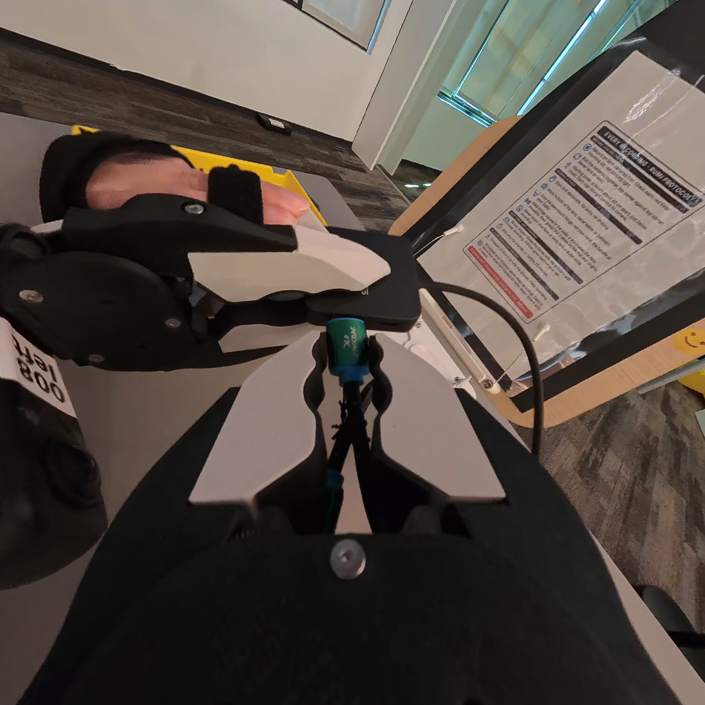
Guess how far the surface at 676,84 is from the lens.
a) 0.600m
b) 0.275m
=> b) 0.275m
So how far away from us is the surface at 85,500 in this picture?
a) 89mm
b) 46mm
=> a) 89mm
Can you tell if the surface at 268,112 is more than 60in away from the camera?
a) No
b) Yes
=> b) Yes
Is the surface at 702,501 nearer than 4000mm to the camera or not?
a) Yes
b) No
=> a) Yes
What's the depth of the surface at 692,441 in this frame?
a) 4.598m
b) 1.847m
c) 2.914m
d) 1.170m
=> c) 2.914m
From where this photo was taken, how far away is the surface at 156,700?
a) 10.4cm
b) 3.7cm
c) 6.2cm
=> b) 3.7cm
